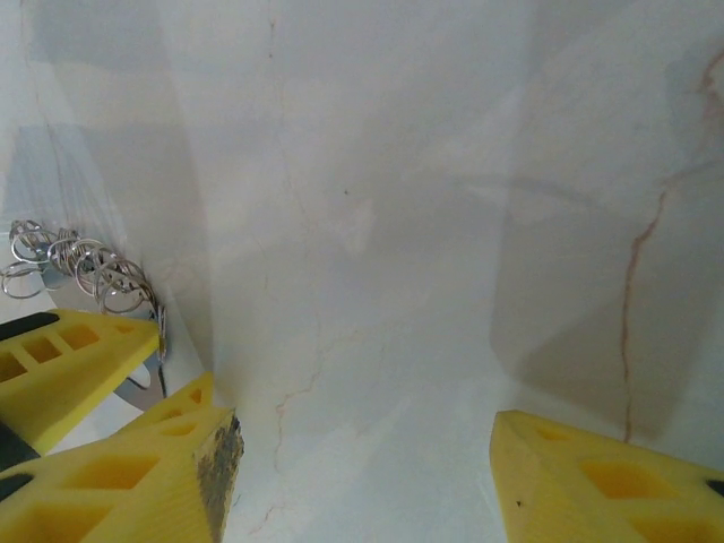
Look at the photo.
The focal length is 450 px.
- 3D dist the spot at pixel [216, 111] to the spot at pixel [209, 386] (cm): 10
- 3D dist the spot at pixel [708, 151] to the spot at pixel [432, 152] (cm): 5
- 3D dist the spot at pixel [269, 458] to the spot at pixel [199, 42] (cm): 14
- depth to the spot at pixel [432, 152] (cm): 9
